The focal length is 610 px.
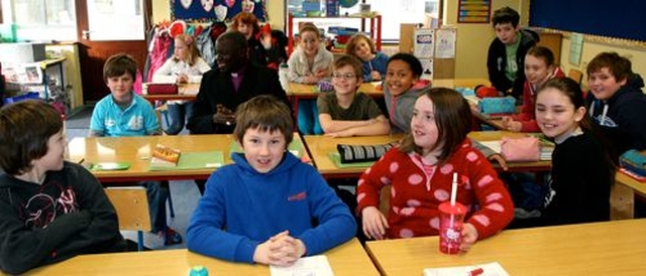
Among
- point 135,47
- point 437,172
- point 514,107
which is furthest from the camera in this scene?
point 135,47

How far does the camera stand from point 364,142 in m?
3.39

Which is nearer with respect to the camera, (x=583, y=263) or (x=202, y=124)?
(x=583, y=263)

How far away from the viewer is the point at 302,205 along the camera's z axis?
2.07m

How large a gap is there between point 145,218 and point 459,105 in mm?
1236

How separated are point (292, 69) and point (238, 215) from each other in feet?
12.0

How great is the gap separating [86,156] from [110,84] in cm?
64

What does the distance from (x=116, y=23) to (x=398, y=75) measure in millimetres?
5357

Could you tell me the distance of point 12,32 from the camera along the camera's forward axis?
716 cm

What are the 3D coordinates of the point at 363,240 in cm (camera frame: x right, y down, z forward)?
(19, 48, 290)

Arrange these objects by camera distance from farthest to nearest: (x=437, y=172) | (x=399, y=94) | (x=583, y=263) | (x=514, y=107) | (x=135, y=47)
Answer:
1. (x=135, y=47)
2. (x=514, y=107)
3. (x=399, y=94)
4. (x=437, y=172)
5. (x=583, y=263)

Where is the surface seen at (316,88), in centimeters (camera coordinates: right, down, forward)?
(-6, -42, 520)

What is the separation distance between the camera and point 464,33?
8023 millimetres

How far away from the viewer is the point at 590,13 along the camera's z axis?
6.55 meters

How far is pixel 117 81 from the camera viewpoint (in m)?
3.57

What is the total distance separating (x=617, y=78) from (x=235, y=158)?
2.44 m

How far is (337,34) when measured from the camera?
7316mm

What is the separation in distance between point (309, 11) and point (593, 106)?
13.3 ft

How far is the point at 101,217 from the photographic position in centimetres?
201

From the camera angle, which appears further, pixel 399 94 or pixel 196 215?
pixel 399 94

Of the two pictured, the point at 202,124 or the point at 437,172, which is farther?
the point at 202,124

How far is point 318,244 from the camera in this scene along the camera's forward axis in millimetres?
1831

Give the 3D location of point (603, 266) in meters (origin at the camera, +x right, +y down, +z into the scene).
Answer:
(0.81, 0.37, 1.77)
